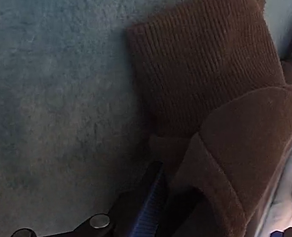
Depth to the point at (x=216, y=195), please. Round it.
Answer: 10 centimeters.
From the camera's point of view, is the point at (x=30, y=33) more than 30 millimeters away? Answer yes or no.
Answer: Yes.
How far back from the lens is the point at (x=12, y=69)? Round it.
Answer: 8 centimeters.
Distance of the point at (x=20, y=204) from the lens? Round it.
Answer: 10 centimeters.
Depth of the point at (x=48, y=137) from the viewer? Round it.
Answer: 10 centimeters.
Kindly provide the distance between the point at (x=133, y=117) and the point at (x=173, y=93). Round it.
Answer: 2 centimeters.
